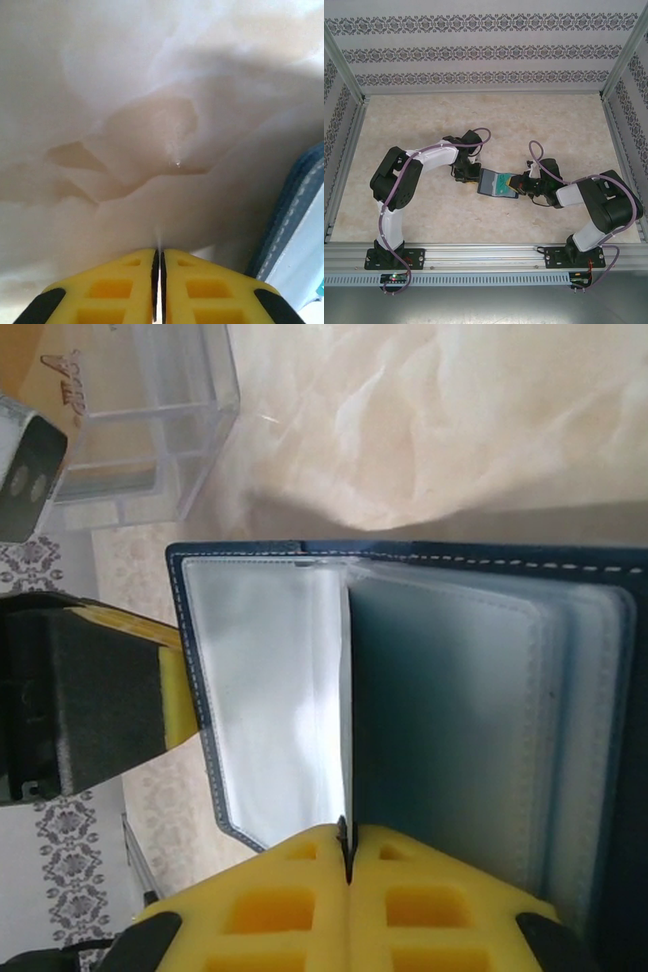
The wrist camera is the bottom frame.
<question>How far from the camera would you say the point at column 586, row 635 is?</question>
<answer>About 6.3 centimeters.</answer>
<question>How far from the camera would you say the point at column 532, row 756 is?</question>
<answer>About 7.3 centimeters.</answer>
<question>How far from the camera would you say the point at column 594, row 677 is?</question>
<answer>About 6.4 centimeters.</answer>
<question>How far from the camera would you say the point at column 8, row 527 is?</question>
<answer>About 17.7 centimeters.</answer>
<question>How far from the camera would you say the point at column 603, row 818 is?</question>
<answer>About 6.6 centimeters.</answer>
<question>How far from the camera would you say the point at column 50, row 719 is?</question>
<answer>About 17.3 centimeters.</answer>
